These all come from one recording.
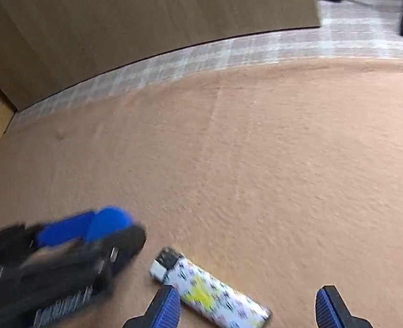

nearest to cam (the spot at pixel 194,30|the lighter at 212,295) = the lighter at 212,295
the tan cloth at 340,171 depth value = 16.5 cm
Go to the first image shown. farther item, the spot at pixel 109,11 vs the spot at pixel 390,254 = the spot at pixel 109,11
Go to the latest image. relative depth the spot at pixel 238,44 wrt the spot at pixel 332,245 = 13.2 cm
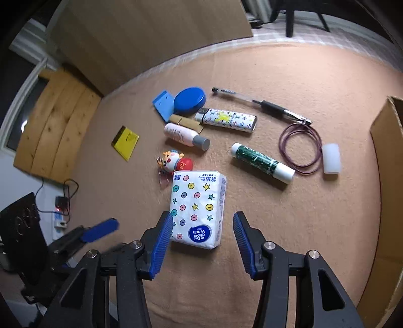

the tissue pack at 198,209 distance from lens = 14.3 cm
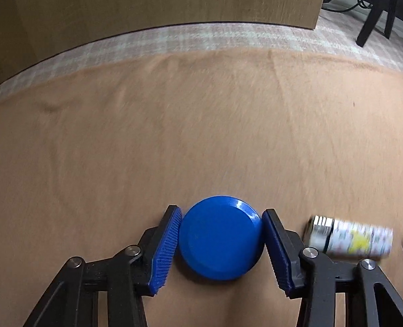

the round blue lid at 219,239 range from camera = 10.2 cm
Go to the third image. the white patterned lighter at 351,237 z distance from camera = 10.5 cm
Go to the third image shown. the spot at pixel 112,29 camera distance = 19.0 cm
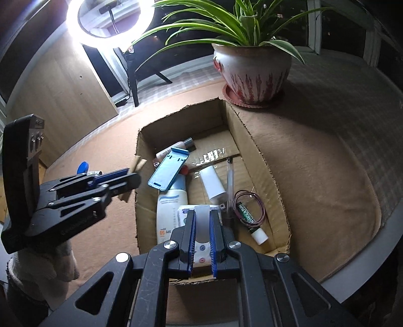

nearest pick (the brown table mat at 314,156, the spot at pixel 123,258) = the spot at pixel 123,258
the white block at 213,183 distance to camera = 20.5 cm
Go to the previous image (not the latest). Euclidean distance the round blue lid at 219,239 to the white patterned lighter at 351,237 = 9.1 cm
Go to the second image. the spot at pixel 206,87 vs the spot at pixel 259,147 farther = the spot at pixel 206,87
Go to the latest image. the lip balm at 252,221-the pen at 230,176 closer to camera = the lip balm
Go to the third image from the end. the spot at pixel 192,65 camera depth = 26.5 cm
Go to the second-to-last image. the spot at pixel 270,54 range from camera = 17.1 cm
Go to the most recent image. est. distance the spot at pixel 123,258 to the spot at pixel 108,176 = 12.6 cm
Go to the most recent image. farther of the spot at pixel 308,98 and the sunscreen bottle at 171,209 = the spot at pixel 308,98
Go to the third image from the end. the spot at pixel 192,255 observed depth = 16.3 cm
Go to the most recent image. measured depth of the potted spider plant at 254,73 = 21.5 cm
